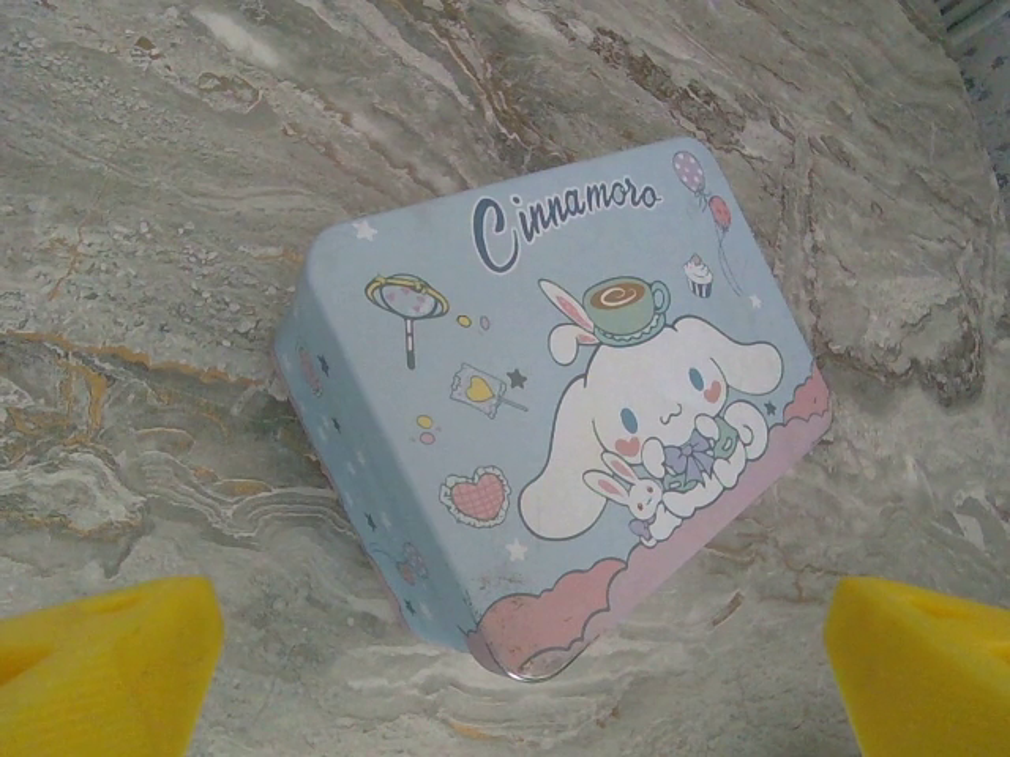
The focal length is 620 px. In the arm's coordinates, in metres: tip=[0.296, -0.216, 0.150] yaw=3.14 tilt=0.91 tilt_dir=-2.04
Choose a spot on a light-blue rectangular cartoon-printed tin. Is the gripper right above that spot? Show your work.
Light-blue rectangular cartoon-printed tin: at (553, 374)
Spot straight below the gripper: (318, 603)
Error right in the image ≈ 0.043 m
Error up in the image ≈ 0.063 m
Image right, in the arm's axes = (cos(yaw), sin(yaw)) = (cos(3.14), sin(3.14)) = (-1.000, 0.002)
Image up, in the arm's axes = (-sin(yaw), cos(yaw)) = (-0.002, -1.000)
Move = error right * image right + error up * image up = 0.043 * (-1.000, 0.002) + 0.063 * (-0.002, -1.000) = (-0.043, -0.063) m
New position = tip + move = (0.296, -0.216) + (-0.043, -0.063) = (0.253, -0.279) m
Distance to move = sqrt((-0.043)^2 + (-0.063)^2) = 0.076 m
Lined up (within 0.02 m)? 0.076 >= 0.02, so no
